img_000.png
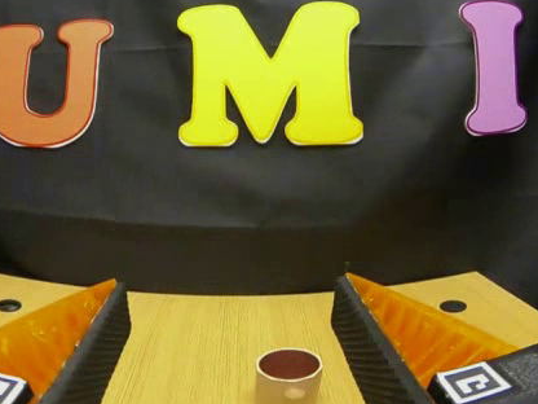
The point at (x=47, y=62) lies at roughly 69.1 centimeters from the camera.
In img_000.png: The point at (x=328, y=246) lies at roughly 75.0 centimeters from the camera.
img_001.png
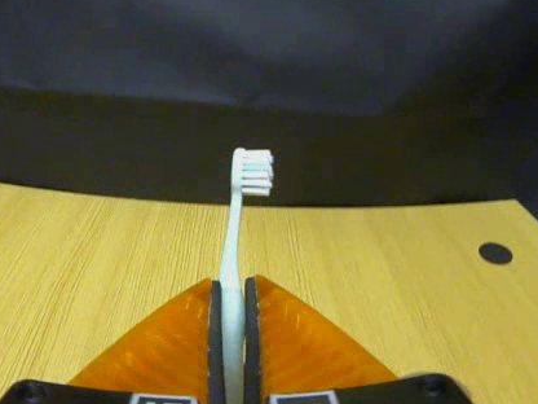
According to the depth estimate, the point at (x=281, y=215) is 59.9 centimeters from the camera.
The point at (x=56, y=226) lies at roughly 51.1 centimeters from the camera.
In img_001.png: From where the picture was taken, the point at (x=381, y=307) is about 45.5 centimeters away.
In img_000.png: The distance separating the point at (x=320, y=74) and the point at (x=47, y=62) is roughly 54.0 centimeters.
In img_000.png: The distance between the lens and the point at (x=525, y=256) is 75.1 centimeters.
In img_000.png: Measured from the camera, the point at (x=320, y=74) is 70.8 centimeters away.
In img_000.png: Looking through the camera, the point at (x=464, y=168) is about 74.9 centimeters away.
